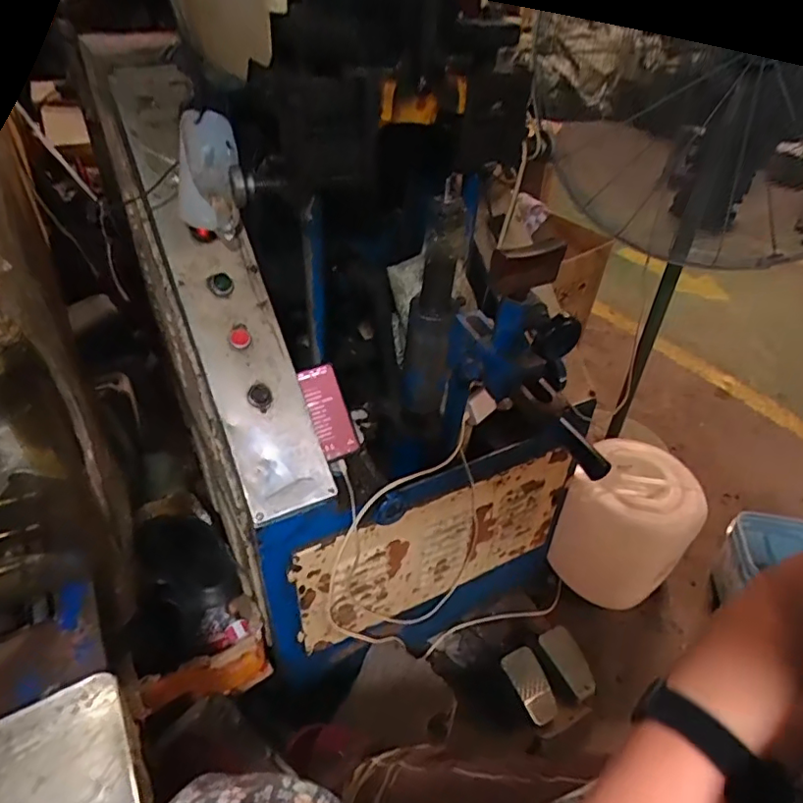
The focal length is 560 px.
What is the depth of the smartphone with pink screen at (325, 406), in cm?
91.7
